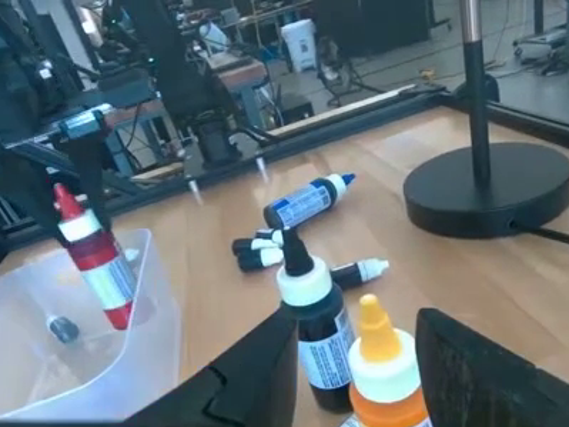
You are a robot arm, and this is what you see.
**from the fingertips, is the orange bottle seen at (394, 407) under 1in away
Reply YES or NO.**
NO

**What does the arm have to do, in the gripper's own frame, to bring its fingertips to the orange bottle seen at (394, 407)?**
0.7in to the right, 2.2in down, 1.8in forward

